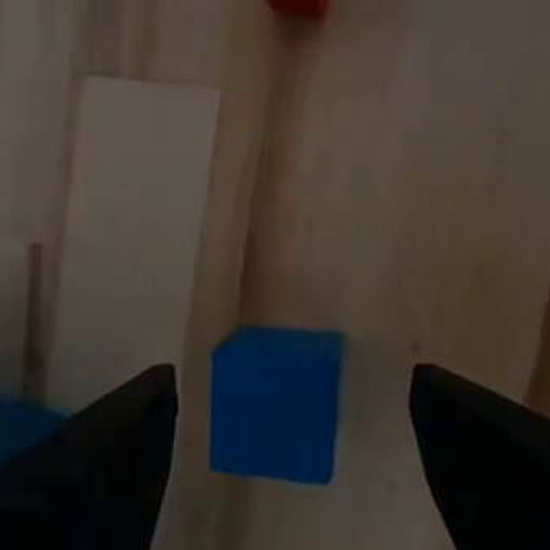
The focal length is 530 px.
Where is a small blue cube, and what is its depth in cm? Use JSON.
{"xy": [279, 403], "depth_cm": 11.8}
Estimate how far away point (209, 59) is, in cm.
14.1
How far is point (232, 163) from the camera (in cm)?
14.3
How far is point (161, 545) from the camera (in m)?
0.167
